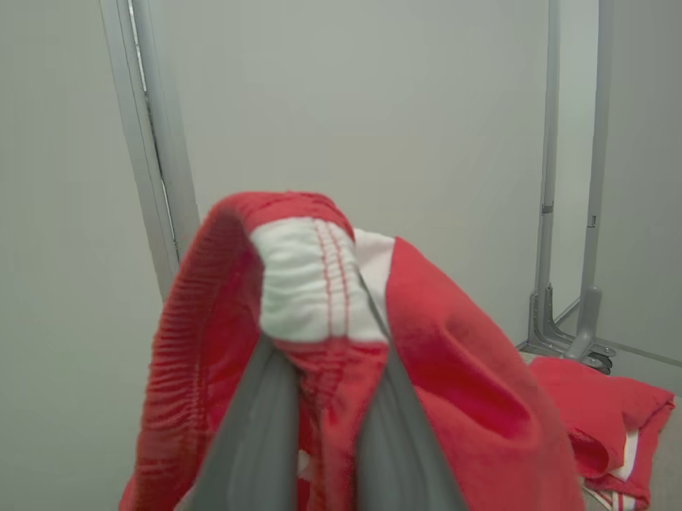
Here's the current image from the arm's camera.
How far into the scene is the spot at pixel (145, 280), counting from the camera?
Approx. 44.6 cm.
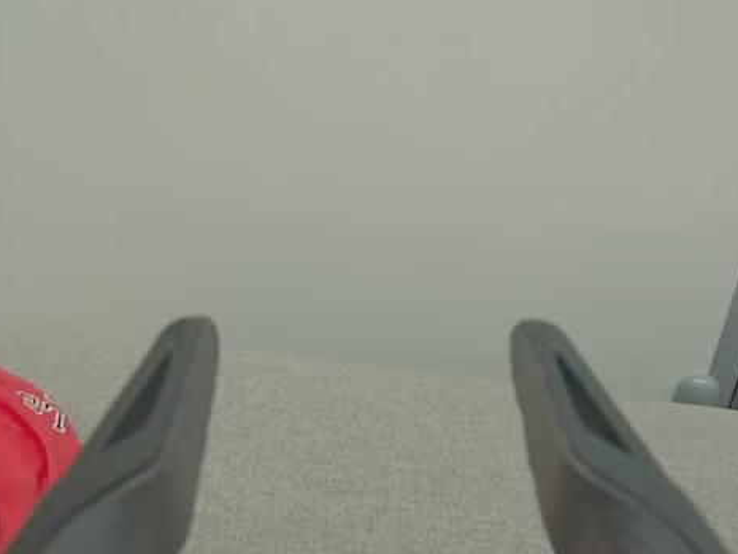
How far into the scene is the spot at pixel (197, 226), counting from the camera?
Approx. 74.1 cm.
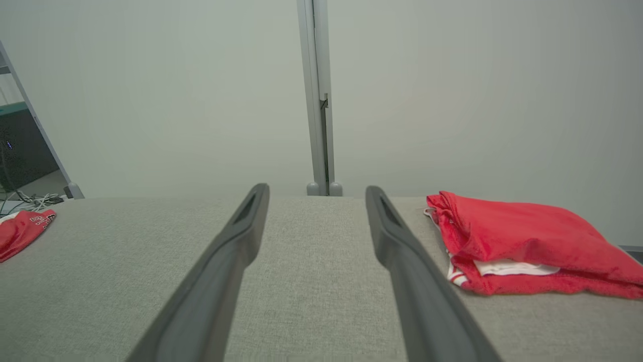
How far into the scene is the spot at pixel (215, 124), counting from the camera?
Approx. 72.3 cm.
